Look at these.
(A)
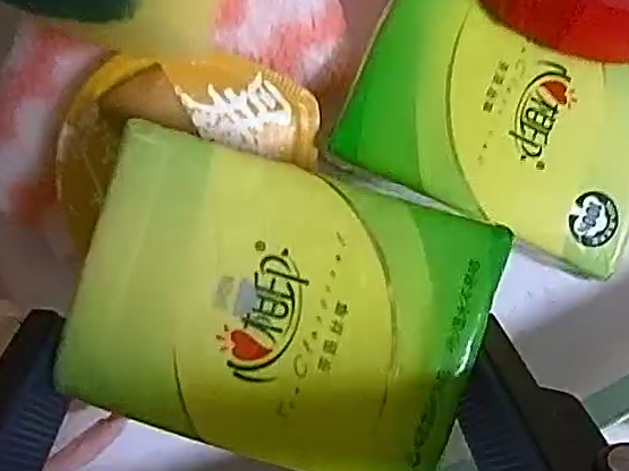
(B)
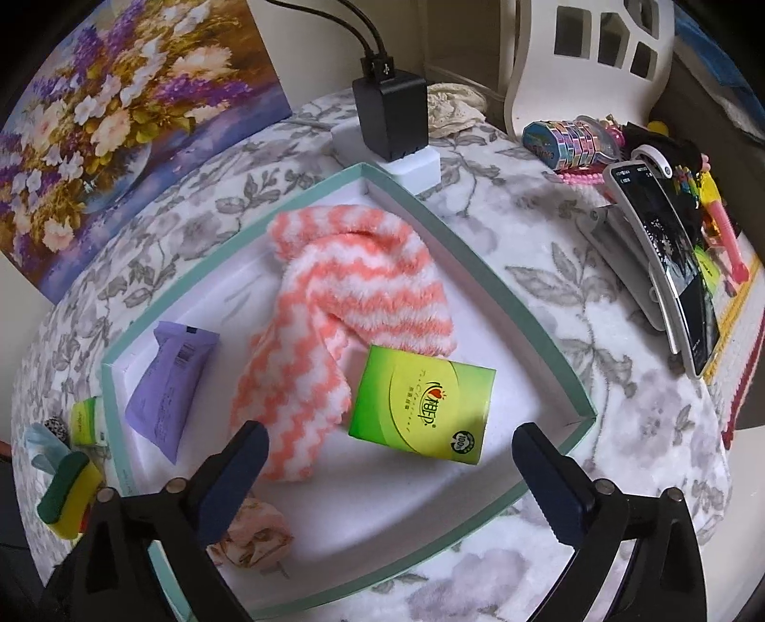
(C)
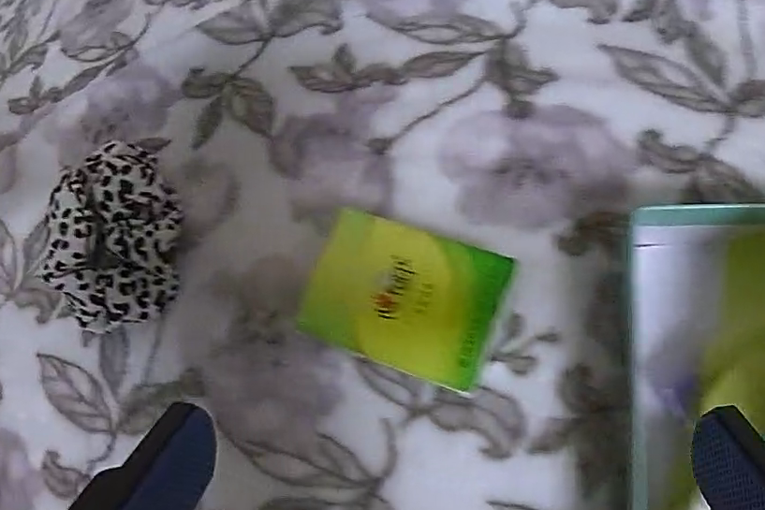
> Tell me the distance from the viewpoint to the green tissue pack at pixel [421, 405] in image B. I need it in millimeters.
Approx. 133mm.
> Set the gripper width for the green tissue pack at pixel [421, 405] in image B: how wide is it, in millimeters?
Approx. 63mm.
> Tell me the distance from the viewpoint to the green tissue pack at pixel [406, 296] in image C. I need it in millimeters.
Approx. 185mm.
